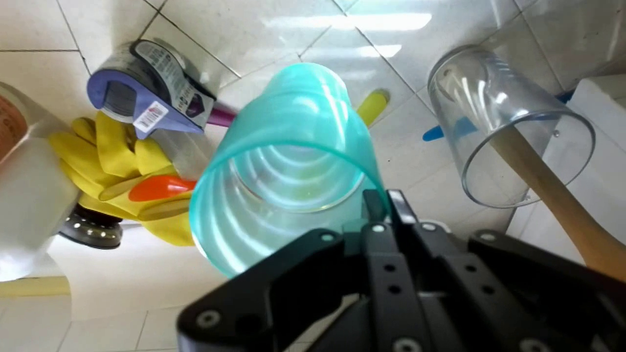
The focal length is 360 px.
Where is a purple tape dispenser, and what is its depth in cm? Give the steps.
Pixel: (146, 92)
Endpoints: (132, 123), (180, 58)
Apparent size = sqrt((180 - 132)^2 + (123 - 58)^2) = 81 px
True size ≈ 7.0 cm
Depth = focal length * true size / apparent size = 360 * 7.0 / 81 = 31.1 cm
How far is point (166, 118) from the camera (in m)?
0.299
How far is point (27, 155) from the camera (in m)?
0.332
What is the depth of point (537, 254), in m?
0.111
